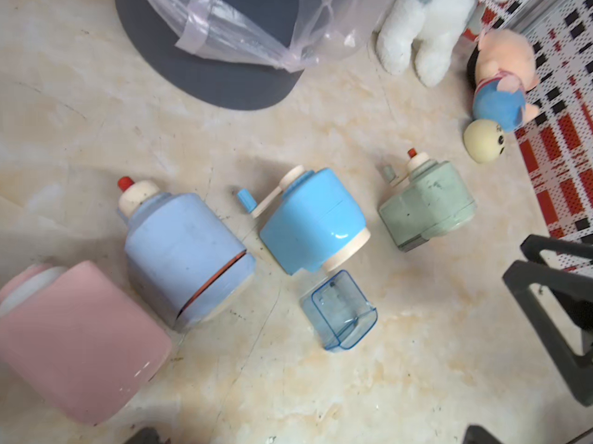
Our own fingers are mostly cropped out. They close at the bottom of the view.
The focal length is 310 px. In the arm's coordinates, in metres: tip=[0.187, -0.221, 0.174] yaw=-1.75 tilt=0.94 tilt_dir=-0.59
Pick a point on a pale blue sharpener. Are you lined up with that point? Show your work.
Pale blue sharpener: pixel (315, 230)
Spot straight below the gripper: (202, 414)
Offset right in the image ≈ 0.056 m
Offset up in the image ≈ 0.123 m
Image right, in the arm's axes = (cos(yaw), sin(yaw)) = (cos(-1.75), sin(-1.75)) = (-0.178, -0.984)
Image up, in the arm's axes = (-sin(yaw), cos(yaw)) = (0.984, -0.178)
Move = offset right × image right + offset up × image up = 0.056 × (-0.178, -0.984) + 0.123 × (0.984, -0.178) = (0.111, -0.077) m
Goal = tip + move = (0.187, -0.221) + (0.111, -0.077) = (0.298, -0.298) m
Distance to move = √(0.111² + (-0.077)²) = 0.135 m
Lined up (within 0.02 m)? 0.135 ≥ 0.02, so no
